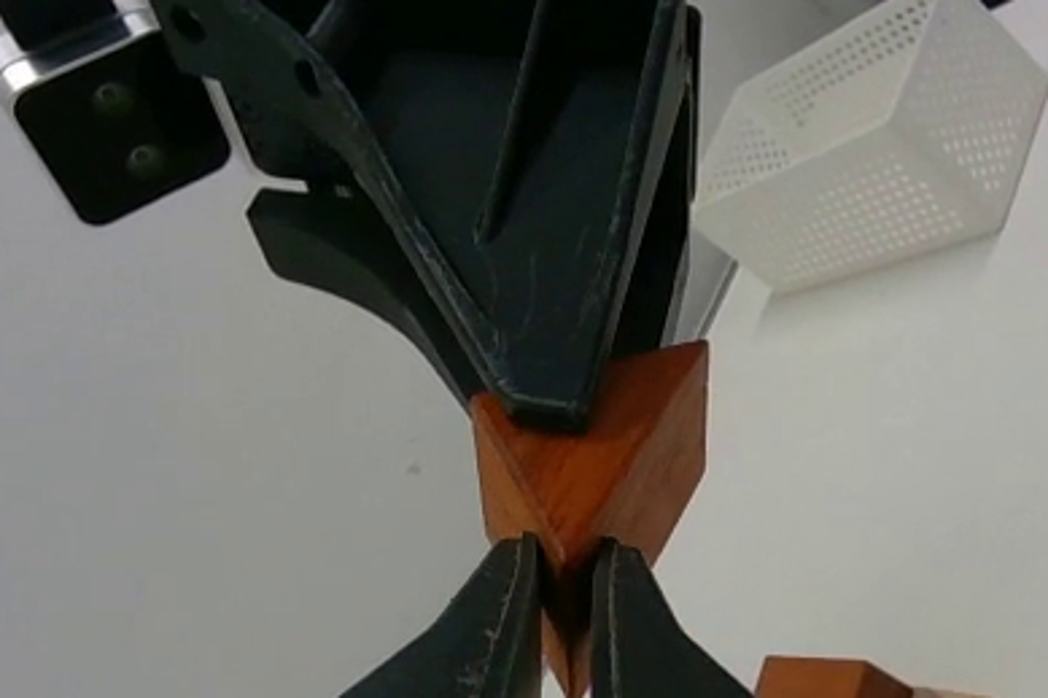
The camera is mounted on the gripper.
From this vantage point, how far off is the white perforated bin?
about 0.583 m
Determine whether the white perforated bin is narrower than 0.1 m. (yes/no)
no
